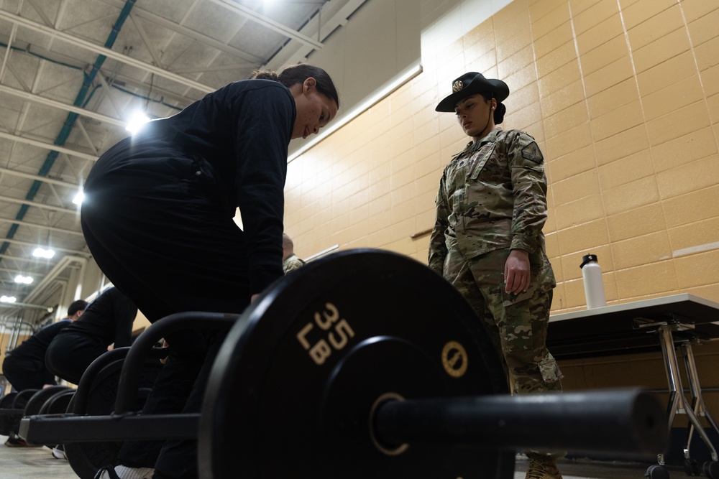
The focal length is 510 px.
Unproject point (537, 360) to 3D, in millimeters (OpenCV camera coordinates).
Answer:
(583, 396, 1654)

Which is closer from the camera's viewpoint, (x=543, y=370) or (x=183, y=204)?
(x=183, y=204)

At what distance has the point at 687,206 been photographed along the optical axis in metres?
2.52

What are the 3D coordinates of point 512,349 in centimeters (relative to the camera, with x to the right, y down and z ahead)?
(50, 36, 166)

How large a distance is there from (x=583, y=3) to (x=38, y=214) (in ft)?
38.6

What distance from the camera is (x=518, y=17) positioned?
3.64 metres

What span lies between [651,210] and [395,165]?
2172 millimetres

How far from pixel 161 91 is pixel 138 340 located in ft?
24.2

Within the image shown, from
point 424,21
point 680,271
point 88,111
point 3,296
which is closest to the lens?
point 680,271

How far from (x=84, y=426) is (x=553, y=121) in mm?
3128

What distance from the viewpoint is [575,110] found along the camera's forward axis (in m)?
3.12

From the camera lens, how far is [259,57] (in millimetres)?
6738

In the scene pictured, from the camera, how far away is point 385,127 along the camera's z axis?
15.3 ft

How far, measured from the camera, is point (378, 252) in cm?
67

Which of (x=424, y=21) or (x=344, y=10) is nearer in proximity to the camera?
(x=424, y=21)

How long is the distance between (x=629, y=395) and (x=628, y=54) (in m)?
3.11

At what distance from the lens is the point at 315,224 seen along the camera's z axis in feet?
17.2

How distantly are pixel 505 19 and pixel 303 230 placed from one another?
283cm

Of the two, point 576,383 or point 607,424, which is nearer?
point 607,424

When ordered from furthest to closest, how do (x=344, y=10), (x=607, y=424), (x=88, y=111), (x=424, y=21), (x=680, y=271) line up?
(x=88, y=111) > (x=344, y=10) > (x=424, y=21) > (x=680, y=271) > (x=607, y=424)

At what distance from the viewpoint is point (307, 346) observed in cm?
60

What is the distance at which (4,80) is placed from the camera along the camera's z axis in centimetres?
695

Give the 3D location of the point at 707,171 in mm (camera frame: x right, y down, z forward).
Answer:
(1706, -335, 2475)
